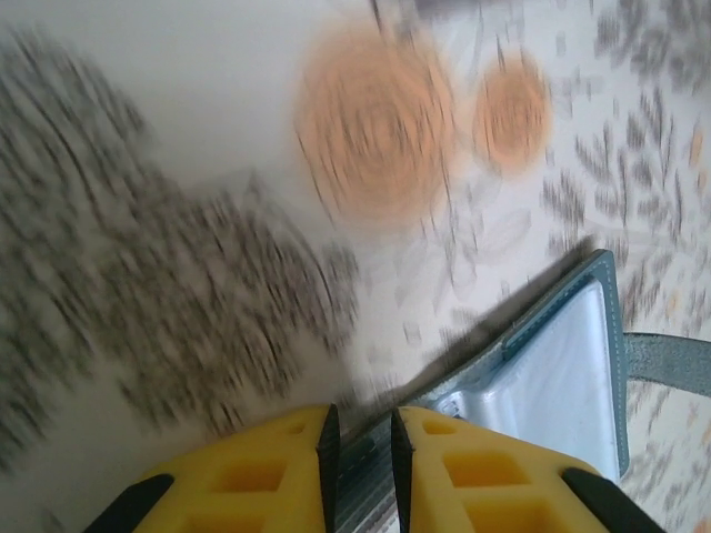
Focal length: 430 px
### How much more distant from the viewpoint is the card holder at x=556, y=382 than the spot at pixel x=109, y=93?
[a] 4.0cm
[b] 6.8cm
[b] 6.8cm

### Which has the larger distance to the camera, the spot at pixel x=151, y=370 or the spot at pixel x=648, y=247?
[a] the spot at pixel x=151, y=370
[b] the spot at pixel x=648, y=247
[b] the spot at pixel x=648, y=247

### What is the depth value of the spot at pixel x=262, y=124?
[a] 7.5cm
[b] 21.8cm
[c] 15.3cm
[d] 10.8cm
[a] 7.5cm

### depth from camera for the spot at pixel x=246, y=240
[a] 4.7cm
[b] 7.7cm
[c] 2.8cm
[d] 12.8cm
[b] 7.7cm

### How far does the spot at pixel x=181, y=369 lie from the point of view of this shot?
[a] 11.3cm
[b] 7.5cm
[b] 7.5cm

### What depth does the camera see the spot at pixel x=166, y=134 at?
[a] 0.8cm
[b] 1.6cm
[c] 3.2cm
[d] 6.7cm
[d] 6.7cm

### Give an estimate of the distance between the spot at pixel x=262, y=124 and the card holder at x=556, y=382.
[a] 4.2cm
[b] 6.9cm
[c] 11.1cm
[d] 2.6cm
[c] 11.1cm

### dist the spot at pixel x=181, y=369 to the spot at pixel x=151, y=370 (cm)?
0.5cm.

